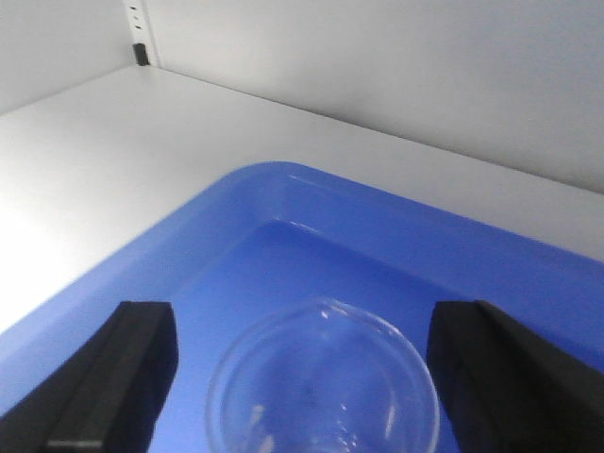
Prompt: How far is pixel (197,264) from me, looking through this camera (mm)? Use a full sentence.
Response: Along the camera's viewing axis, pixel (197,264) is 257 millimeters out.

Prompt: Are the camera and pixel (187,197) more than 700 millimeters apart? Return a boolean.
Response: False

Prompt: Tell me the distance between the camera and pixel (40,239). Answer in mm. Use a full sentence.
Response: The picture puts pixel (40,239) at a depth of 299 millimeters.

Prompt: How much distance separates the camera from pixel (392,81) (mm)? Use a full sentence.
Response: The camera is separated from pixel (392,81) by 365 millimeters.

Prompt: Is pixel (353,159) more distant from the camera than 600 millimeters? Return a boolean.
Response: False

Prompt: which one closer to camera, pixel (415,87) or pixel (152,264)? Use a full sentence.
Response: Between pixel (415,87) and pixel (152,264), the one more in the foreground is pixel (152,264).

Prompt: Calculate the distance from pixel (40,239) to pixel (197,264). Answer in mm. Use a full sentence.
Response: In the real scene, pixel (40,239) and pixel (197,264) are separated by 117 millimeters, point to point.

Prompt: Distance of pixel (187,197) relative to pixel (392,81) (mm)? Use a full sentence.
Response: Pixel (187,197) lies at a distance from pixel (392,81) of about 180 millimeters.

